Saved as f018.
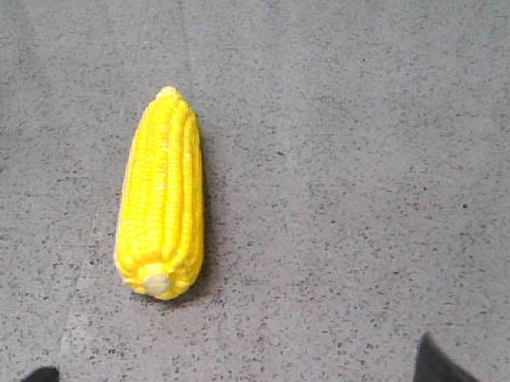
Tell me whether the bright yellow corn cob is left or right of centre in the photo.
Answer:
Left.
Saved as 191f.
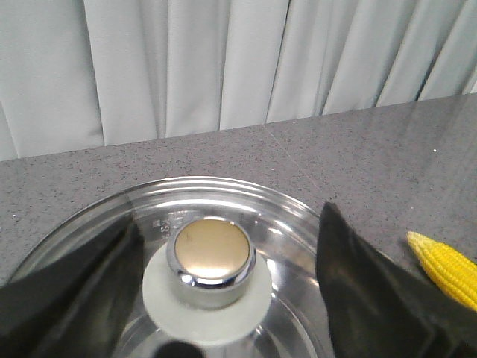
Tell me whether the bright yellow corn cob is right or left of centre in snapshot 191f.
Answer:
Right.
